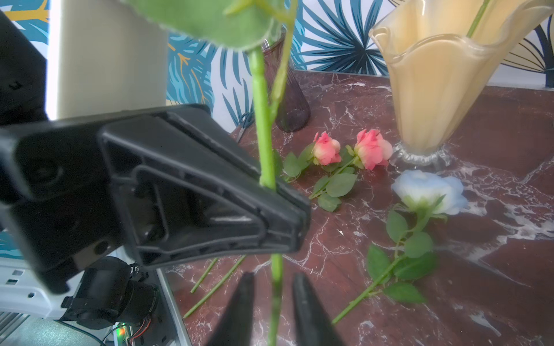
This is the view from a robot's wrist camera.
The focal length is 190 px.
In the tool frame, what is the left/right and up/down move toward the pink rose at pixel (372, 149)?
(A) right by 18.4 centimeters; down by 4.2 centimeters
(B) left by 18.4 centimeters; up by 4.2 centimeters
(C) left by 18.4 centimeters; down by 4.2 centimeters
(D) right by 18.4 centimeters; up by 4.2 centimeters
(A) right by 18.4 centimeters; down by 4.2 centimeters
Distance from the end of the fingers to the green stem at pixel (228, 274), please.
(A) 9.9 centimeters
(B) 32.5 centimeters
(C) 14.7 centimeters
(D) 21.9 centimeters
(B) 32.5 centimeters
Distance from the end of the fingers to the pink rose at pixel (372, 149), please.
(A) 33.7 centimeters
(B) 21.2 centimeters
(A) 33.7 centimeters
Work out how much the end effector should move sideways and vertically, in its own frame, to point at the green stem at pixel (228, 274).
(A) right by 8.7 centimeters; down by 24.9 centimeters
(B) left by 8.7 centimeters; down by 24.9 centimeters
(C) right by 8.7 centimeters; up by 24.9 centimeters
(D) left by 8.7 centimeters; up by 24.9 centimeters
(B) left by 8.7 centimeters; down by 24.9 centimeters
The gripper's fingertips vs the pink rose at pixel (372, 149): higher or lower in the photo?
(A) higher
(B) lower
(B) lower
